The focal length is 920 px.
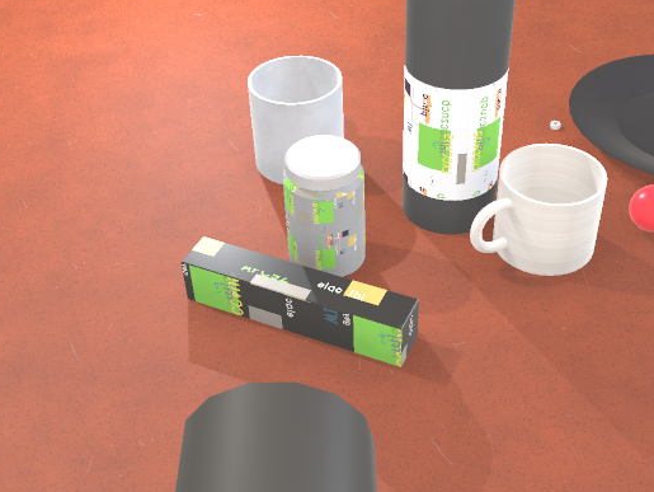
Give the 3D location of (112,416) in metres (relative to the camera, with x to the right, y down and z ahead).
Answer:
(-0.164, 0.130, 0.707)

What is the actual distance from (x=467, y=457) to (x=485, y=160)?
0.884 ft

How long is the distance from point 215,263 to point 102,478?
19.6 centimetres

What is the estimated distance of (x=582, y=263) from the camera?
0.809 metres

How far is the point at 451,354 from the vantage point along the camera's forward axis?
74.2 cm

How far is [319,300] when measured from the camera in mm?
731

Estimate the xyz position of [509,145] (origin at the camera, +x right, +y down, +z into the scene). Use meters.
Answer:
(0.190, -0.104, 0.956)

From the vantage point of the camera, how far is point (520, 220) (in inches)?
30.76

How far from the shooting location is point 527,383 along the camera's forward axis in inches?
28.19

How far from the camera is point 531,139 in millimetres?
964

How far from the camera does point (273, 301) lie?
2.464 feet

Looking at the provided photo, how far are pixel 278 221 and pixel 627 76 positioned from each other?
0.443m

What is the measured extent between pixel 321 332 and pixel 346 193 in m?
0.114

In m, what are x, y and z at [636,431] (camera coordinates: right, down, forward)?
(0.227, 0.136, 0.678)

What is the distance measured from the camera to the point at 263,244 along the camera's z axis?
0.852 metres

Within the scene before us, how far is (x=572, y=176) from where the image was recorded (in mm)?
832
